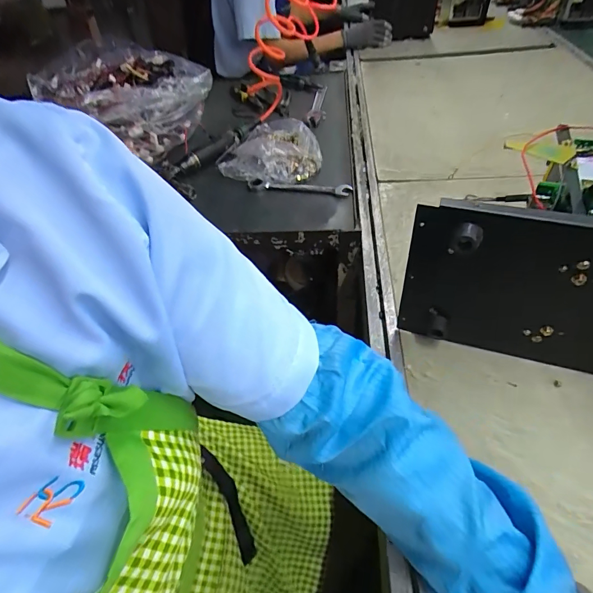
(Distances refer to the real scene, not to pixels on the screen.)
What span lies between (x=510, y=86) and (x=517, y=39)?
1.210 feet

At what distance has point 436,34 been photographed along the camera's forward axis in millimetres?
1424

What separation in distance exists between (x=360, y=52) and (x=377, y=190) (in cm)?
87.8

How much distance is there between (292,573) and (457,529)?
356 mm

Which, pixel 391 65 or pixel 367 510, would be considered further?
pixel 391 65

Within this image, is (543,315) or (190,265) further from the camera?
(543,315)

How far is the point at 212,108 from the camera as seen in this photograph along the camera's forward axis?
41.57 inches

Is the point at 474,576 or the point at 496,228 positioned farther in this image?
the point at 496,228

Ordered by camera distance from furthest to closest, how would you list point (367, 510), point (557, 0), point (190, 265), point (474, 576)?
point (557, 0) > point (367, 510) > point (474, 576) > point (190, 265)

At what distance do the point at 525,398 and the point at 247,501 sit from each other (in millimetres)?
365

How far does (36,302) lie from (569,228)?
392 mm

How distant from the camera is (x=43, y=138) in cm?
16.7

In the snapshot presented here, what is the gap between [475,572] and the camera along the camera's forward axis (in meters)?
0.264

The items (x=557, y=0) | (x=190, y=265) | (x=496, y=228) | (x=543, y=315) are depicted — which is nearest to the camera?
(x=190, y=265)

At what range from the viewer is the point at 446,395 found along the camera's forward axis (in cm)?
45.0

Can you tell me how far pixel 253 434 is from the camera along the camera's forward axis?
1.876 feet

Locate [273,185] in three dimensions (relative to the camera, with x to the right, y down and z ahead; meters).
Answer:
(-0.047, -0.222, 0.772)

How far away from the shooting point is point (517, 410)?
0.433 meters

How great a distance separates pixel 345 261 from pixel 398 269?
114 millimetres

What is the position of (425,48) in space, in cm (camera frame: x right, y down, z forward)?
(42.9, -82.7, 128.1)

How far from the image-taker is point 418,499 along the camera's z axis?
267 mm

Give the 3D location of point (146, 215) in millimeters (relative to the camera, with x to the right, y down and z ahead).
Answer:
(-76, -41, 194)

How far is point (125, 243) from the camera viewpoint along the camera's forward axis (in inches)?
7.14
